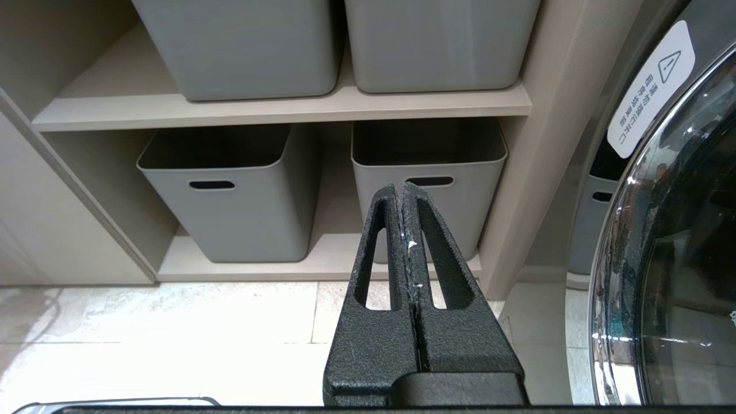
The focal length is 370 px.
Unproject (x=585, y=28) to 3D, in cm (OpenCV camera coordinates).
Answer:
(22.5, -18.6, 38.6)

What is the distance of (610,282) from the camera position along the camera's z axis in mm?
323

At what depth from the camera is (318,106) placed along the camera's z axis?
53.7cm

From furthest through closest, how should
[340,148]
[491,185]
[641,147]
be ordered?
[340,148]
[491,185]
[641,147]

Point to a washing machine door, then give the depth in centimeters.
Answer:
(661, 259), 30.1 centimeters

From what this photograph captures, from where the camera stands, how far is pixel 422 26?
0.460m

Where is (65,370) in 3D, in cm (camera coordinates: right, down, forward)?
(-61.0, 32.8, 74.0)

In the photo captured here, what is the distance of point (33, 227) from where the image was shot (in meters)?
0.692

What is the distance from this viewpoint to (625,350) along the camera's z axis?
0.331 metres

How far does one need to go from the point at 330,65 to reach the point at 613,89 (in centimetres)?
34.2

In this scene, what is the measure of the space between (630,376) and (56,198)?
0.842 metres

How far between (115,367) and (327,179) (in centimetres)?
62.6

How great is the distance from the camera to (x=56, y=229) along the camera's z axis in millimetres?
694

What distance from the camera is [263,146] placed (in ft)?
2.940

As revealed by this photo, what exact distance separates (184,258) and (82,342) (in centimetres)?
25.7

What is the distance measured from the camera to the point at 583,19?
1.250 ft

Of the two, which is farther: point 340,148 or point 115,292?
point 340,148

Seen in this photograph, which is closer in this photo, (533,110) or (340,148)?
(533,110)
